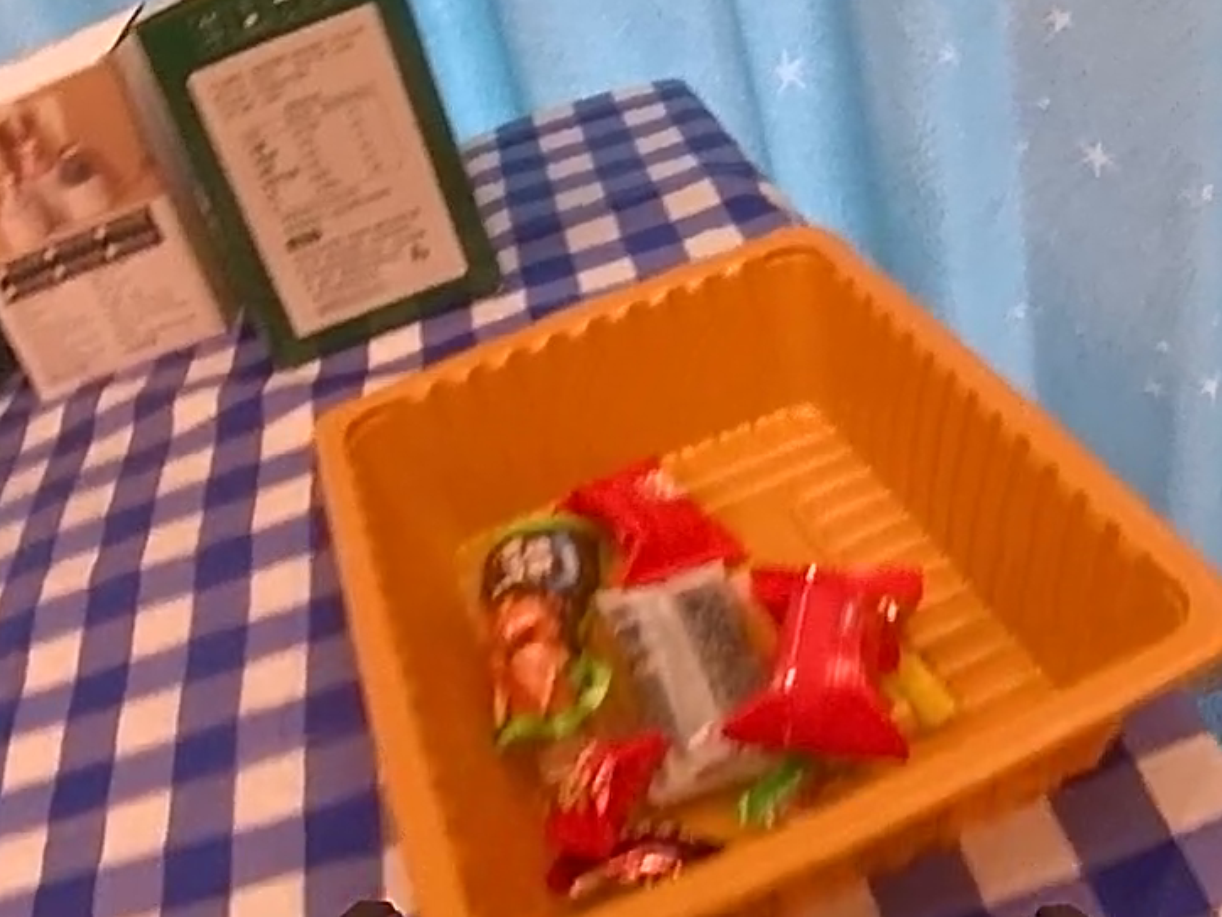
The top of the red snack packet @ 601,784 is three centimetres above the tabletop.
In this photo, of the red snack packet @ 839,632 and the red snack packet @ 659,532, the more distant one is the red snack packet @ 659,532.
